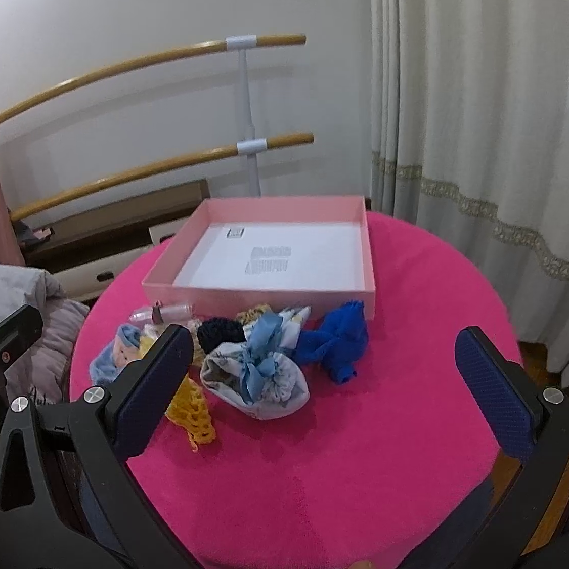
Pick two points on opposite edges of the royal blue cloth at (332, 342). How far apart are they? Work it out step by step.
True span ≈ 7.4 cm
Opposite edges: (322, 367), (350, 302)
Span in the image = √((350 − 322)² + (367 − 302)²) = 71 px
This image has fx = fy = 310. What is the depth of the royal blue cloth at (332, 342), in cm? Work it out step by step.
Distance = focal length × true span ÷ span in the image = 310 × 7.4 ÷ 71 = 32.3 cm
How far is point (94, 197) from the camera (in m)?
1.43
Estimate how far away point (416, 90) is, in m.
1.36
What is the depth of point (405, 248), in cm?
48.9
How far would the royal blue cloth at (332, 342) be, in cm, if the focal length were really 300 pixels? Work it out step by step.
Distance = focal length × true span ÷ span in the image = 300 × 7.4 ÷ 71 = 31.3 cm
